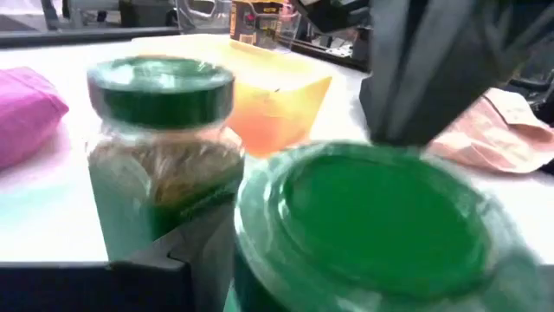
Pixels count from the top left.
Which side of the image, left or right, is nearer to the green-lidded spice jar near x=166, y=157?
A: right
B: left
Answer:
B
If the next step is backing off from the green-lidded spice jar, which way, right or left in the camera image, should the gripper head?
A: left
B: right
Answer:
B
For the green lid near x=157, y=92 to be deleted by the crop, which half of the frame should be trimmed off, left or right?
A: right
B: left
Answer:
B
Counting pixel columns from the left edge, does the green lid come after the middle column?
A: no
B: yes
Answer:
A
